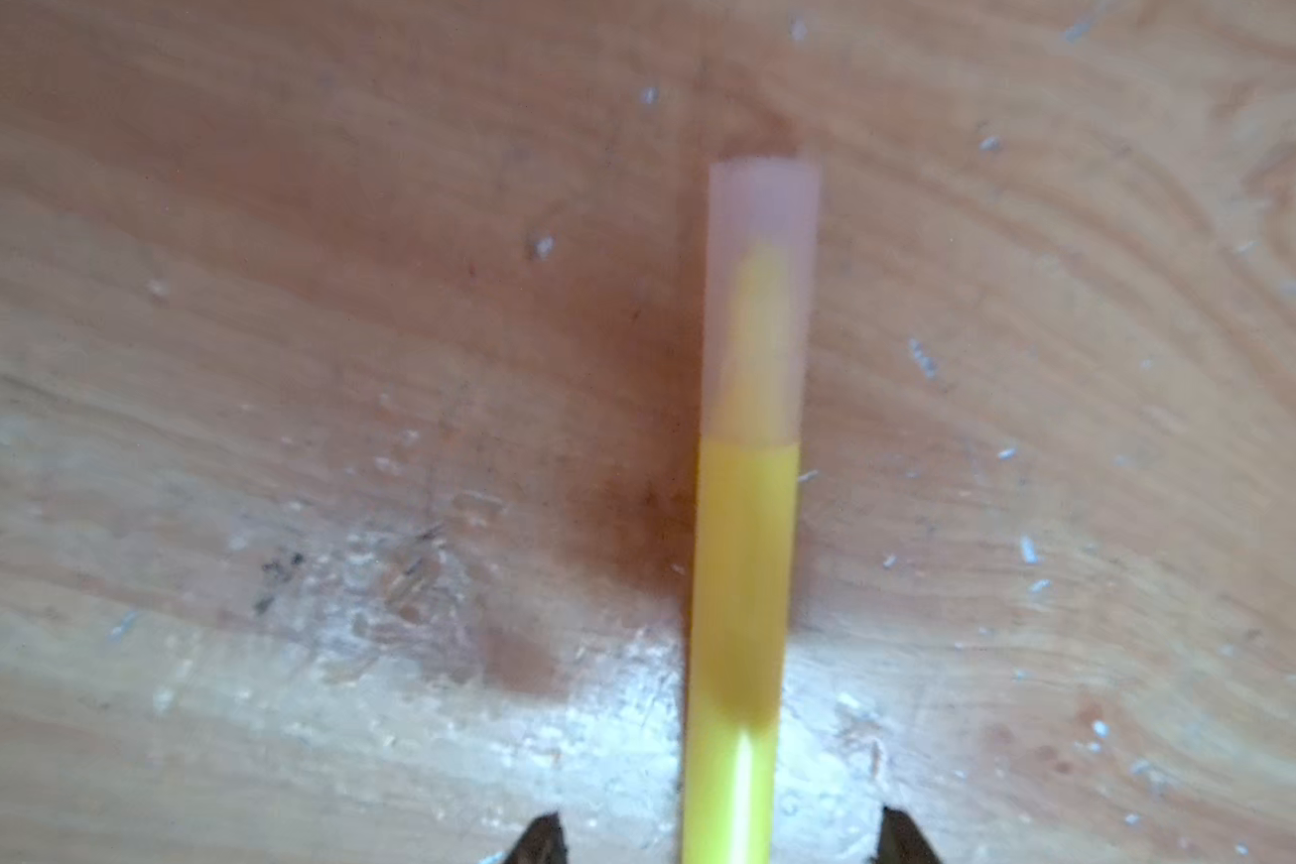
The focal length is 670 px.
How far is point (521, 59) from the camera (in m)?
0.091
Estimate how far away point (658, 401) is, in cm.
10.5
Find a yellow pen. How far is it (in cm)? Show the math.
Location: (755, 563)
Endpoints: (694, 584), (789, 588)
Span in the image = √((789 - 694)² + (588 - 584)²) = 95 px
Actual span ≈ 1.5 cm
Distance = focal length · actual span / span in the image = 670 · 1.5 / 95 = 10.6 cm
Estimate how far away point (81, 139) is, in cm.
8.6
